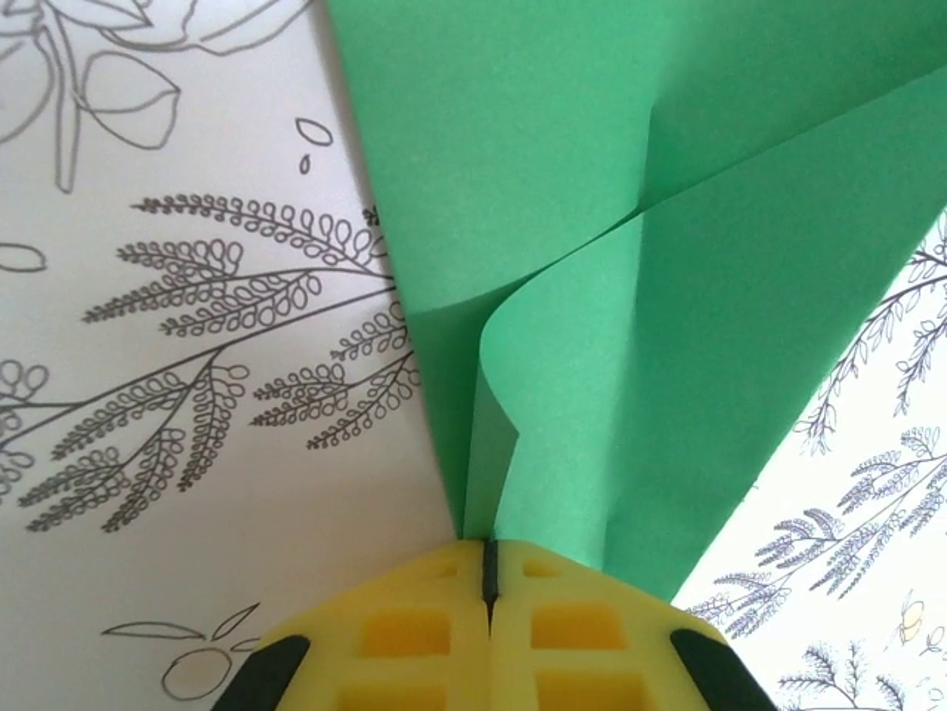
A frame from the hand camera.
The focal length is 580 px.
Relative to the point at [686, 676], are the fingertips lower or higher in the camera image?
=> higher
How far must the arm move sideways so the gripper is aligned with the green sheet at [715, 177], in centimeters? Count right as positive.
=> +3
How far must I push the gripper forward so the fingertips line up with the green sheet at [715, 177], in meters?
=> 0.02
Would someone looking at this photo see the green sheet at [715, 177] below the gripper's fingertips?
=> no
